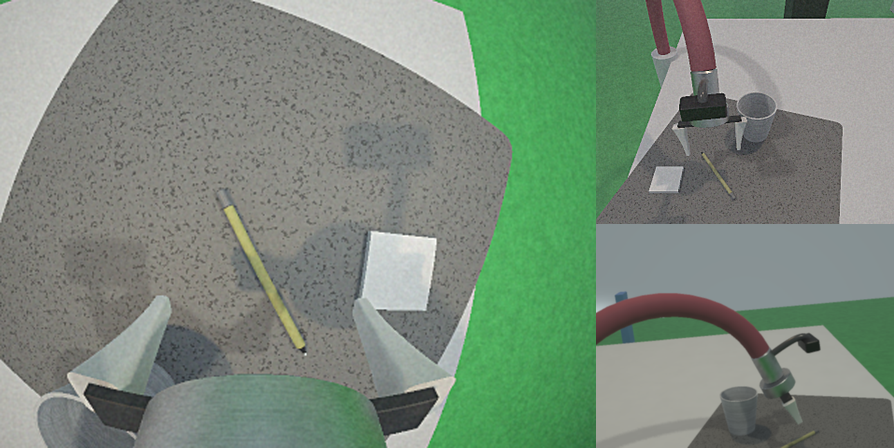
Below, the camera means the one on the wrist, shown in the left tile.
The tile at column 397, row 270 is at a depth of 8.6 in.
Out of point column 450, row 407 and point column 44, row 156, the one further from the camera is point column 450, row 407.
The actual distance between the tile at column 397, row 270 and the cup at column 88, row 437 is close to 10.8 in.
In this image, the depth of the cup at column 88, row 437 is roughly 5.7 in.
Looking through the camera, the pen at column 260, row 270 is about 8.2 in away.
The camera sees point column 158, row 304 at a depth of 4.9 in.
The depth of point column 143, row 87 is 8.1 in.
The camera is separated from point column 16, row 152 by 7.5 in.
